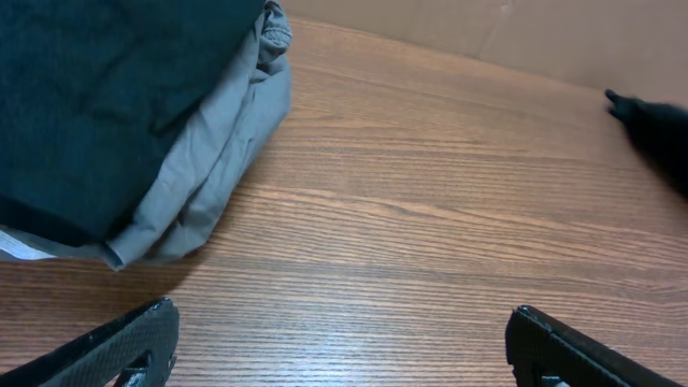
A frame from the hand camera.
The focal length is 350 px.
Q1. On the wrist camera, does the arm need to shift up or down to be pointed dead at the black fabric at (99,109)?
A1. up

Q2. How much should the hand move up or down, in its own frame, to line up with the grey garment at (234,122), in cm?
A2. 2.1 centimetres up

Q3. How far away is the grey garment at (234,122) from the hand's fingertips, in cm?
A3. about 14.6 centimetres

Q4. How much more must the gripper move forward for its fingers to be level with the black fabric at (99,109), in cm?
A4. about 7.0 centimetres

